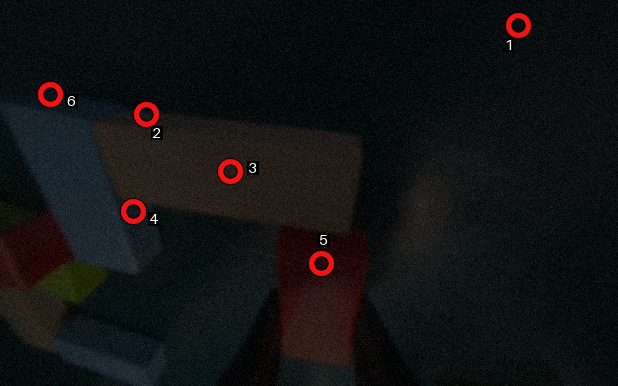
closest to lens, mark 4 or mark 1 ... mark 1
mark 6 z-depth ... 7.2 centimetres
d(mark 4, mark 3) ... 4.9 centimetres
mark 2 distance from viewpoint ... 6.7 centimetres
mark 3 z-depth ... 5.8 centimetres
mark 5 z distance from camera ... 6.6 centimetres
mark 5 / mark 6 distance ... 10.3 centimetres
